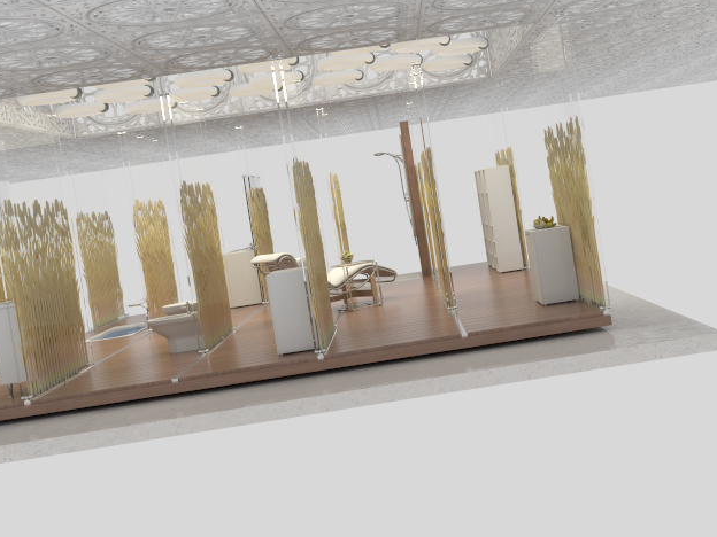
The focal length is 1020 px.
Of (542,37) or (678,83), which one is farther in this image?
(678,83)

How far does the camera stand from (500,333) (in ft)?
28.7

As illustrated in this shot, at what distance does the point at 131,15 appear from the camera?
7.25 m

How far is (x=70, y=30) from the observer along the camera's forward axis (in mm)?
7553

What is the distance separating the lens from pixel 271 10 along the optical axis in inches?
305

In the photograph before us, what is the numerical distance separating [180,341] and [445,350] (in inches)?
128

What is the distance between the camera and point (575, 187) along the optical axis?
9.06 metres

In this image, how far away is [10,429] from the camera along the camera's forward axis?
342 inches

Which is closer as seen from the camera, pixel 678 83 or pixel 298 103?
pixel 298 103

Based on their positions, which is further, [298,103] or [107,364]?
[107,364]

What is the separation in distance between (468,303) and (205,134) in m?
3.58

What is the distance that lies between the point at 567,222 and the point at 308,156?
263 centimetres

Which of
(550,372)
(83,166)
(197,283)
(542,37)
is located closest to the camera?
(550,372)

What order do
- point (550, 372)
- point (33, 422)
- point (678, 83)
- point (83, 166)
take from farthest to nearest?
point (678, 83) → point (83, 166) → point (33, 422) → point (550, 372)

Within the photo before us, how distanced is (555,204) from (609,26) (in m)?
2.32

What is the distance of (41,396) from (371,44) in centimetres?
446

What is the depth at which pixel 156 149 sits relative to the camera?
14.9 meters

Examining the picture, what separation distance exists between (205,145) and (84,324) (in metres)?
2.45

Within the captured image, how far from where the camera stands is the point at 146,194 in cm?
1391

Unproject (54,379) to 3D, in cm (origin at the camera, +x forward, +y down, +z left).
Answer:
(957, 99, 274)

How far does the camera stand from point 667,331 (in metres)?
8.21

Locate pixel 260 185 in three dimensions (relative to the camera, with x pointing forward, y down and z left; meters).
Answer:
(15.92, -1.30, 1.51)

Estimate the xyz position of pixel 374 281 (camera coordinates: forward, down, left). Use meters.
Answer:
(12.63, 0.16, -0.20)
